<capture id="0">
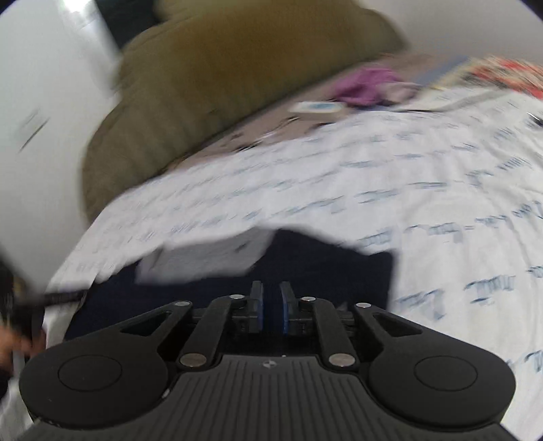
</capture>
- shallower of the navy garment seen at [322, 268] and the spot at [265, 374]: The spot at [265, 374].
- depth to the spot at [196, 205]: 16.6 inches.
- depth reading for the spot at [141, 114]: 30.8 inches.
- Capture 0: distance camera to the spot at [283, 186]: 13.7 inches.
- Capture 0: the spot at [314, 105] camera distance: 26.6 inches.
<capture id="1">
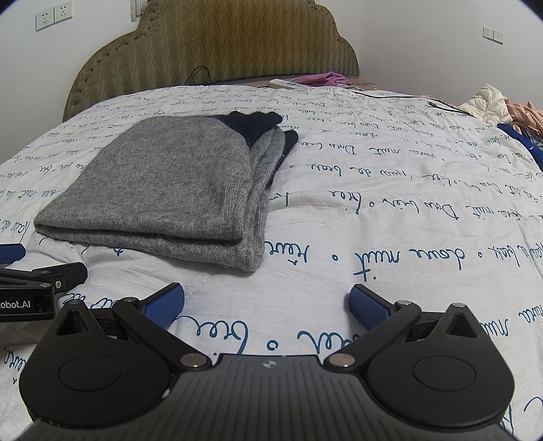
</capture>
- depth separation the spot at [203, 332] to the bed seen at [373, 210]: 3.2 inches.
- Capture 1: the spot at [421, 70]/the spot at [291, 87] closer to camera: The spot at [291, 87].
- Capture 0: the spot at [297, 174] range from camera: 14.2 inches.
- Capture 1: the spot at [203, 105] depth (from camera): 19.3 inches.
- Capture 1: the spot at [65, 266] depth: 4.9 inches.
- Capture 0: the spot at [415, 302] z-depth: 6.2 inches.
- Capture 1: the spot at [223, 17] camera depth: 35.2 inches.
